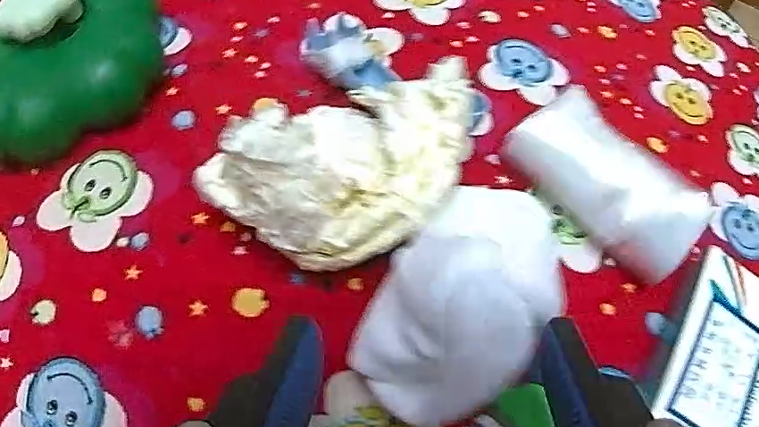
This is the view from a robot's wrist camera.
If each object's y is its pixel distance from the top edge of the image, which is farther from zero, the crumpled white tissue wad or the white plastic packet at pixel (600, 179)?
the crumpled white tissue wad
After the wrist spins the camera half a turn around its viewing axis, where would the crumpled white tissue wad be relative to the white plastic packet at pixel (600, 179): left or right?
right
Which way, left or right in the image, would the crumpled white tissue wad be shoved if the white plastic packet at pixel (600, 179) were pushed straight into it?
left
